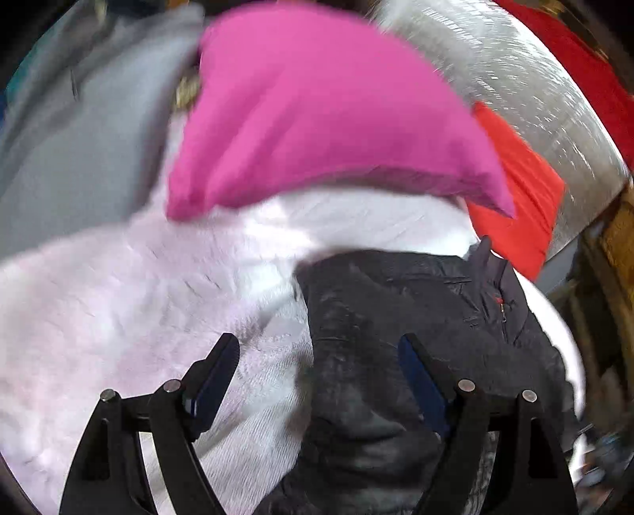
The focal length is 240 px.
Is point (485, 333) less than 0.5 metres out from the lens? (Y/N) Y
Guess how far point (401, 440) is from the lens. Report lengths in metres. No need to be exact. 0.12 metres
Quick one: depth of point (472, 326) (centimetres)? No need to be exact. 22 centimetres
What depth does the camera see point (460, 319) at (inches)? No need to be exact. 8 inches
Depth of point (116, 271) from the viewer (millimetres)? 168 millimetres
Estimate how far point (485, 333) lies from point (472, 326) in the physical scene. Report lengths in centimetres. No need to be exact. 2 centimetres
